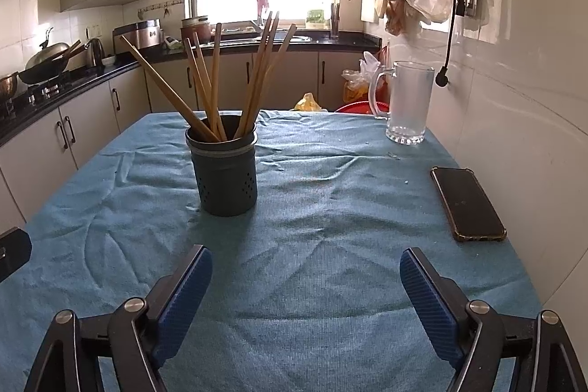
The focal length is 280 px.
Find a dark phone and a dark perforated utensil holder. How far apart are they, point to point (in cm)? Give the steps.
Dark phone: pixel (473, 219), depth ~ 30.5 cm
Dark perforated utensil holder: pixel (224, 168), depth ~ 28.6 cm
Offset in the image plane ~ 31.0 cm
Depth offset = 30.5 - 28.6 = 1.9 cm
Total distance = sqrt(offset in the image plane**2 + depth offset**2) = sqrt(31.0**2 + 1.9**2) = 31.1 cm
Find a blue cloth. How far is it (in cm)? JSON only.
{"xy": [306, 344], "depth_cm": 19.0}
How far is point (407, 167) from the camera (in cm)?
42.9
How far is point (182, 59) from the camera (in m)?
1.413
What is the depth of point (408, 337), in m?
0.190
